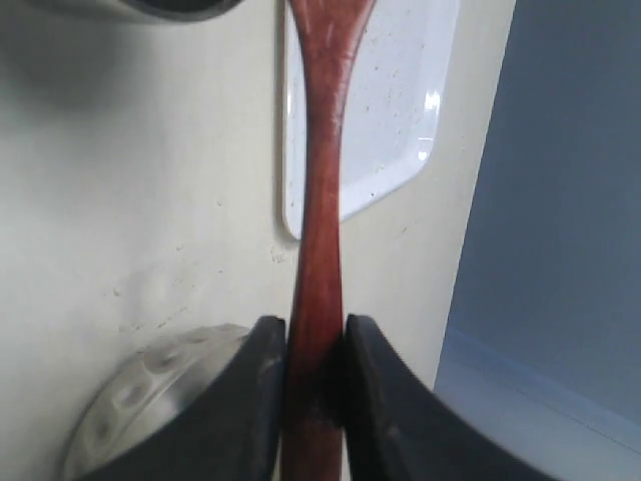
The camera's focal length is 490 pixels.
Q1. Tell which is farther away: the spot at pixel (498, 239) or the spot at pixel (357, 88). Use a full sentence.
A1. Of the spot at pixel (498, 239) and the spot at pixel (357, 88), the camera is farther from the spot at pixel (498, 239).

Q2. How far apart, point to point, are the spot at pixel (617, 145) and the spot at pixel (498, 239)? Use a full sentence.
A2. The vector from the spot at pixel (617, 145) to the spot at pixel (498, 239) has a length of 23 centimetres.

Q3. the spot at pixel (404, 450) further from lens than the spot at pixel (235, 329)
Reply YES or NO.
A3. NO

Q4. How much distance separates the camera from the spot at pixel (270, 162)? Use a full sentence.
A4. Seen from the camera, the spot at pixel (270, 162) lies at a depth of 28 centimetres.

